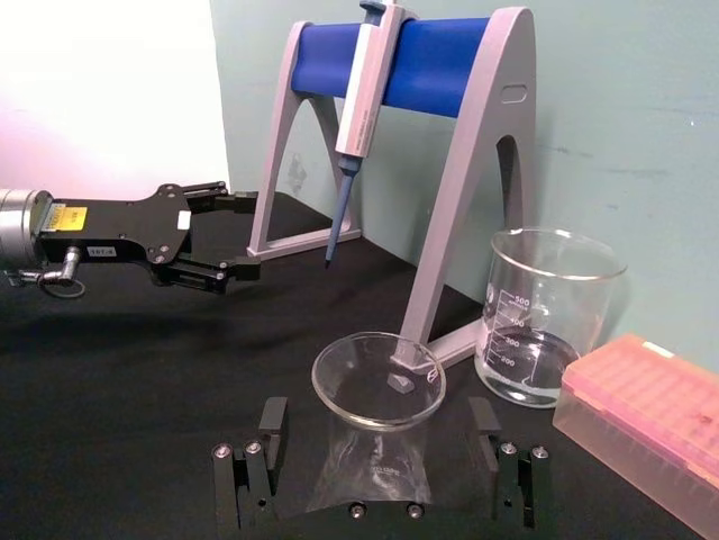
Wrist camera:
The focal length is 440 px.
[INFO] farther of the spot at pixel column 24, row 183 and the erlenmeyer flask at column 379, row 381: the spot at pixel column 24, row 183
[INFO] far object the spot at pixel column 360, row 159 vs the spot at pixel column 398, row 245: the spot at pixel column 398, row 245
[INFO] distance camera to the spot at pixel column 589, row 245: 341 mm
